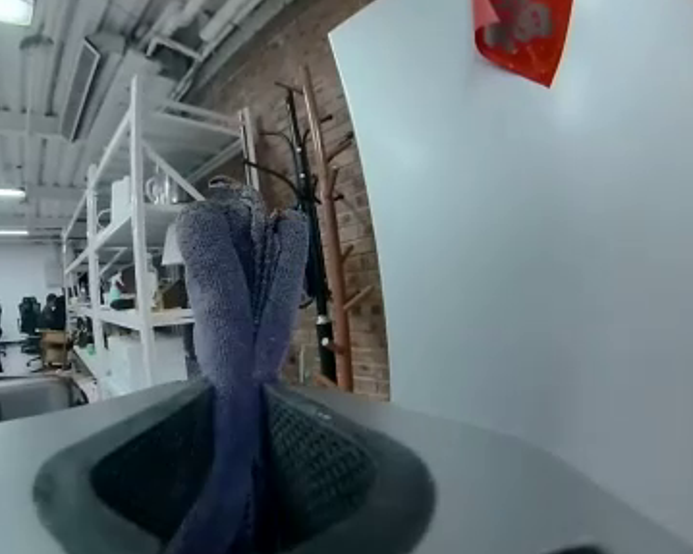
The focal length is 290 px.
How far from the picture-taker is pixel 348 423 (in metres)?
0.085

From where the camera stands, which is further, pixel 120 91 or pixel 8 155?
pixel 8 155

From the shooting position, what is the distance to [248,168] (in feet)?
4.172

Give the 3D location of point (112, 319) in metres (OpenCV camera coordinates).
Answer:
(-1.026, 0.229, 1.044)

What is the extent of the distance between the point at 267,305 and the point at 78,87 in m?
2.414

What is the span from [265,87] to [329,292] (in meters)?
1.147

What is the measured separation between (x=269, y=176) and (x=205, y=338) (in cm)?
138.4

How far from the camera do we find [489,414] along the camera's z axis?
358 millimetres

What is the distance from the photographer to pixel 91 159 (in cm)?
245.3

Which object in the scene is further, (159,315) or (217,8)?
(217,8)

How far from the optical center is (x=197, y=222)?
0.100 metres

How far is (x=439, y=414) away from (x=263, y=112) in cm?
148.5

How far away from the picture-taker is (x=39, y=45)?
650 millimetres

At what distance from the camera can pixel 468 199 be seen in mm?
355

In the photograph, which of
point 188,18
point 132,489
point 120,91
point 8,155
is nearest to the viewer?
point 132,489

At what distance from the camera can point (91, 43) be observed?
943mm

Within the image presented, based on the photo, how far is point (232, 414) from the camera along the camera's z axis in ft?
0.320

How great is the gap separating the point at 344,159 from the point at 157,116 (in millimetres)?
804

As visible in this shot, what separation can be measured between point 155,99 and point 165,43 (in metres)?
0.662

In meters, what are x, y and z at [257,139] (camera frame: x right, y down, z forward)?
(-0.429, -0.715, 1.372)

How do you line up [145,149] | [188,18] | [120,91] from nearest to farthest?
[145,149] < [188,18] < [120,91]

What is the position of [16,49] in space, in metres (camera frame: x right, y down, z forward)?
(-2.061, -1.537, 0.752)

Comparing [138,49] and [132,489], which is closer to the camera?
[132,489]
